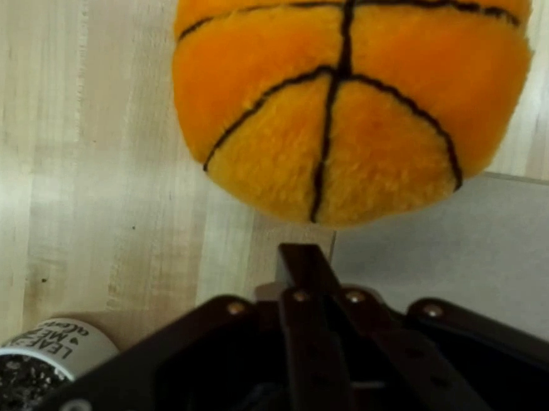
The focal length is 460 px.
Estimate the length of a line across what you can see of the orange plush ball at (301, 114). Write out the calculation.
True size ≈ 12.0 cm
Opposite edges: (177, 114), (512, 114)
Size in pixels = 512 − 177 = 335 px
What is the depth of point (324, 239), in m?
0.25
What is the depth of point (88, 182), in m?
0.27
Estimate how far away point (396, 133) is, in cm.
14.3
